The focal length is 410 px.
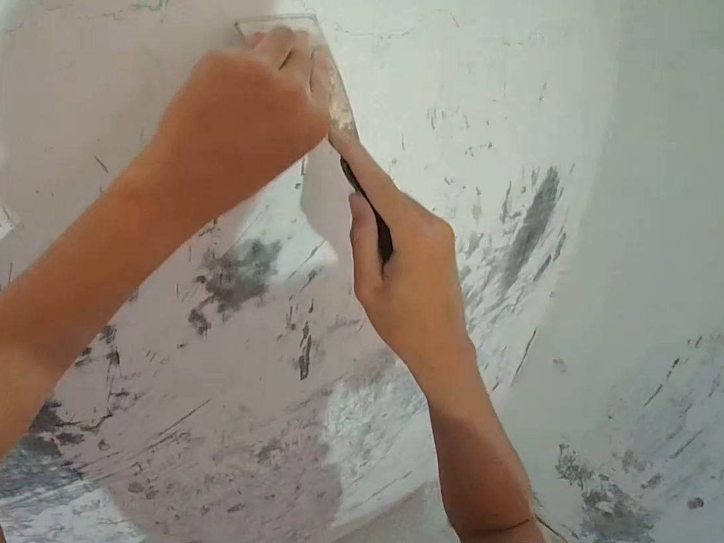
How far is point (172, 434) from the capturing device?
1.389 feet

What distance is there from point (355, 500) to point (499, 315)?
0.617 m

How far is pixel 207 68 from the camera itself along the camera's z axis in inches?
6.57

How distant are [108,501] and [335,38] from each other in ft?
2.086

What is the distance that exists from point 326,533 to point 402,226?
3.794 feet

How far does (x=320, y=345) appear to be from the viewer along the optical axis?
492 millimetres

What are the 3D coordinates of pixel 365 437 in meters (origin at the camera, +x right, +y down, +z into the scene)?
(0.019, 0.323, 0.744)

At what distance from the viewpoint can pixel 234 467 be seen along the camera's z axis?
1.787 feet

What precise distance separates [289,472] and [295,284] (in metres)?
0.421

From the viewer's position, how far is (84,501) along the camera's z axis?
39.9 cm

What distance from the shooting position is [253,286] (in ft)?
1.245

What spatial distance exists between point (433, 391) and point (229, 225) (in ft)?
0.691

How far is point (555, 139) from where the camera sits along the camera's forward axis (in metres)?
0.626

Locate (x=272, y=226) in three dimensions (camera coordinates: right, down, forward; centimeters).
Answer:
(-8.0, -4.1, 35.6)

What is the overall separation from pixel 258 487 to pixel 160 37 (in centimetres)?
67.9

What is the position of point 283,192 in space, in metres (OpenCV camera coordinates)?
(-0.069, -0.069, 0.346)

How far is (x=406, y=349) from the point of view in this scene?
0.263 m

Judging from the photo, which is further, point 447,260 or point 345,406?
point 345,406

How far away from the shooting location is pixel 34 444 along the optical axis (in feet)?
1.006
